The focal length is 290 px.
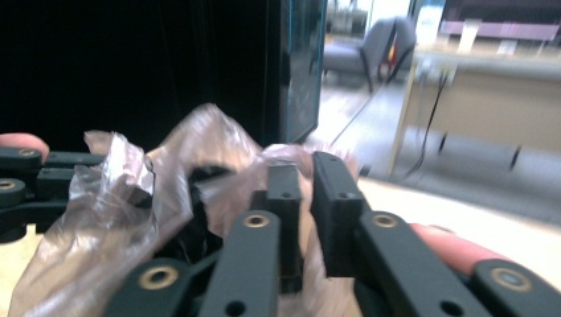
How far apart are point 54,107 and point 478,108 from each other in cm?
178.1

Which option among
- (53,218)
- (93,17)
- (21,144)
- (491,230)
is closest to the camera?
(53,218)

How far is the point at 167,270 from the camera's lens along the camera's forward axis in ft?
0.197

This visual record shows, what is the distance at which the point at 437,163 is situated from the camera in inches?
74.52

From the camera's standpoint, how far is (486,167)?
6.138 feet

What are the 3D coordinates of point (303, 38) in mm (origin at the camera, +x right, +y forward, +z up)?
(138, 1672, 696)

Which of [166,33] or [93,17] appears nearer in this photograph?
[93,17]

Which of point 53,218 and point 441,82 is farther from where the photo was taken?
point 441,82

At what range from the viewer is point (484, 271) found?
0.188ft

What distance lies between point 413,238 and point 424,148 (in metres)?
2.207

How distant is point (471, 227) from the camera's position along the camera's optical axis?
0.417 metres

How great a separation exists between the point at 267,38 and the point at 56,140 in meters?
0.960

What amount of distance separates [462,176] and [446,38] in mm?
820

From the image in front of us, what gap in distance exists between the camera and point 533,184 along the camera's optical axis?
1698 mm

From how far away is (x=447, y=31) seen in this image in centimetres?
153.2

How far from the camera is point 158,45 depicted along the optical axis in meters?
1.316

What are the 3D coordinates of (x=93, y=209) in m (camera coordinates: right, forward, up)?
(-0.060, 0.091, -0.016)

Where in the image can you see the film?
(218, 141)
